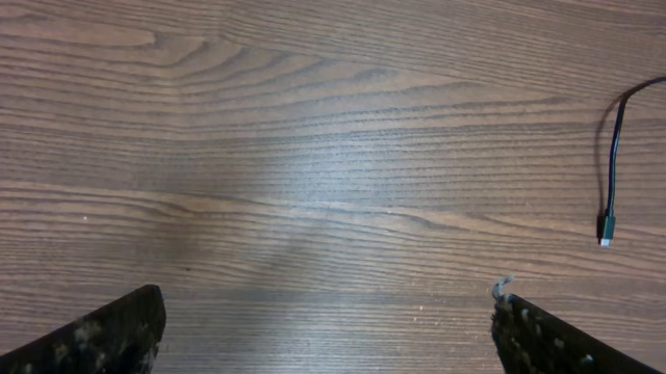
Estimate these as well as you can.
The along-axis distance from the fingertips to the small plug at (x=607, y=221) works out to 8.1 inches.
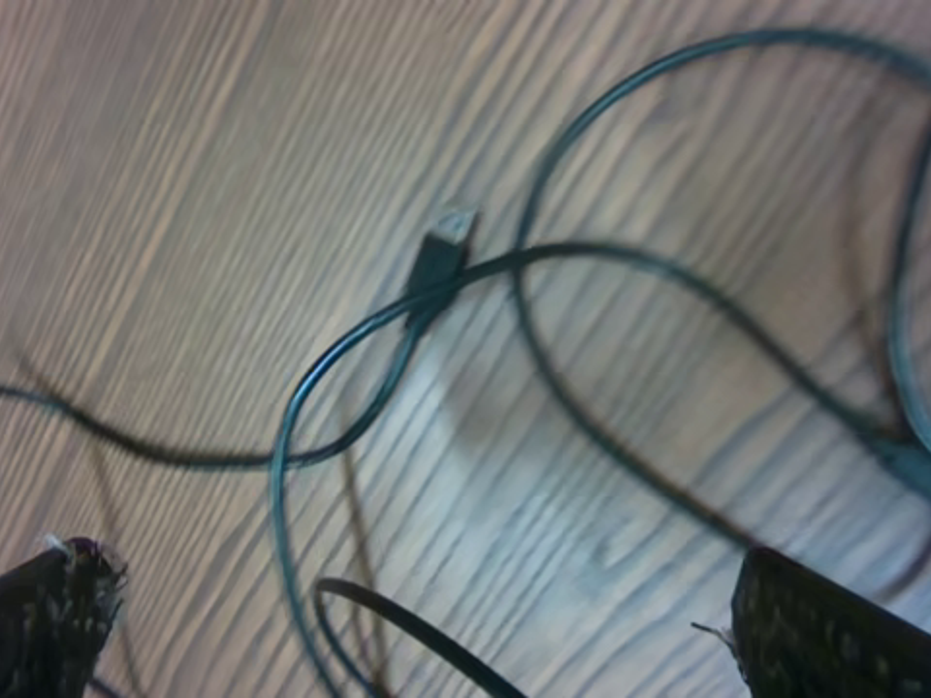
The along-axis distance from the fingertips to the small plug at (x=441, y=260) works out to 5.6 inches.
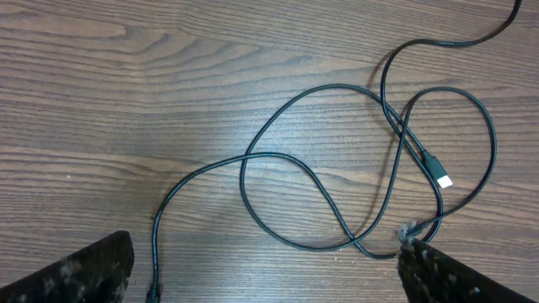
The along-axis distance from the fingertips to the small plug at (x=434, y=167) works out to 7.7 inches.
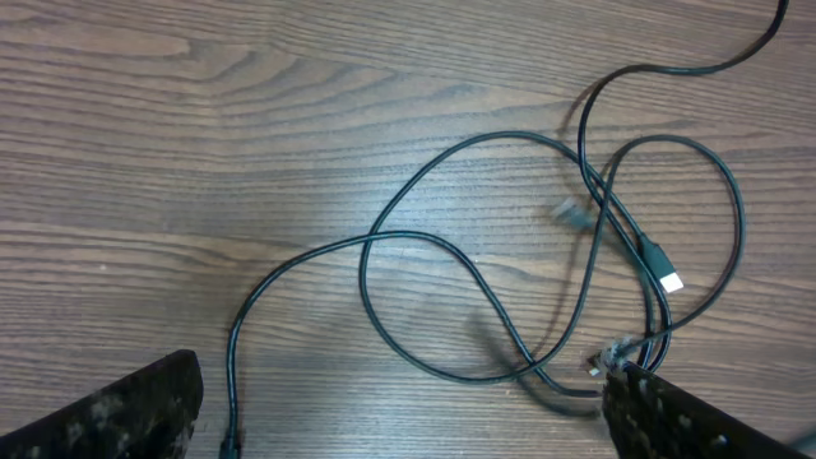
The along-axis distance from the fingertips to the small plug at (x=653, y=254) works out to 7.7 inches.
